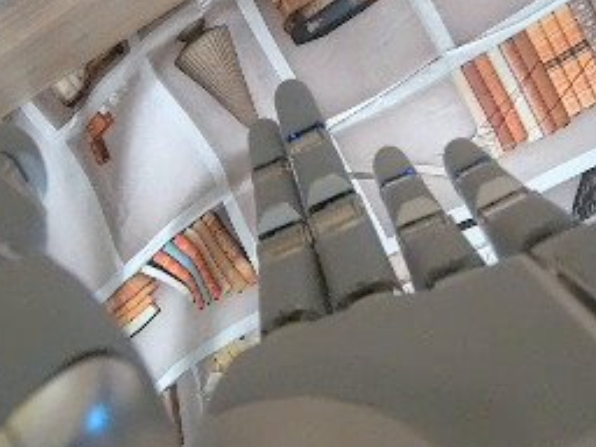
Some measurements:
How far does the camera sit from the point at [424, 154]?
59.2cm
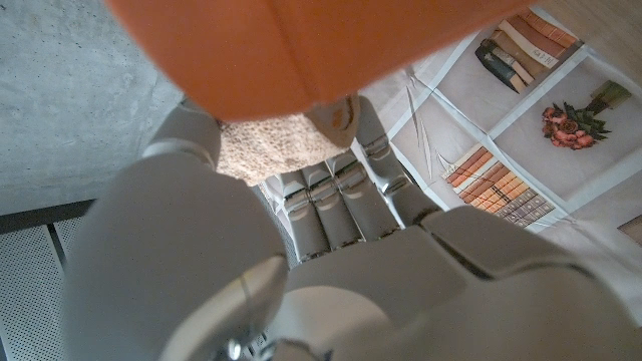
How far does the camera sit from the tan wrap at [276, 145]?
8.8cm
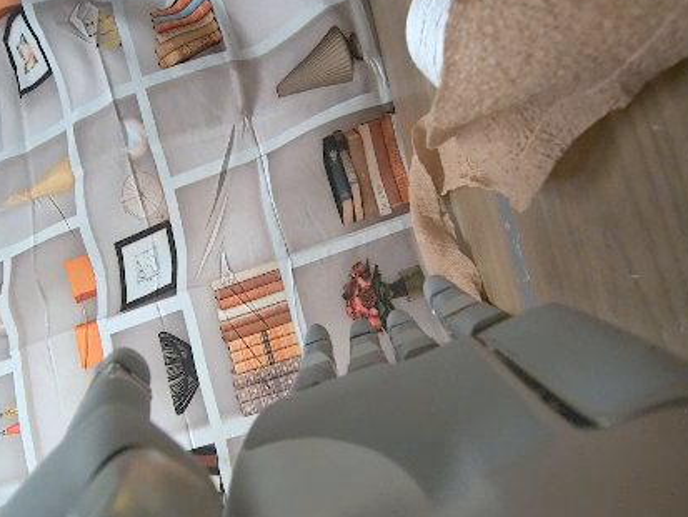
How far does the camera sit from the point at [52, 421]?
51.4cm
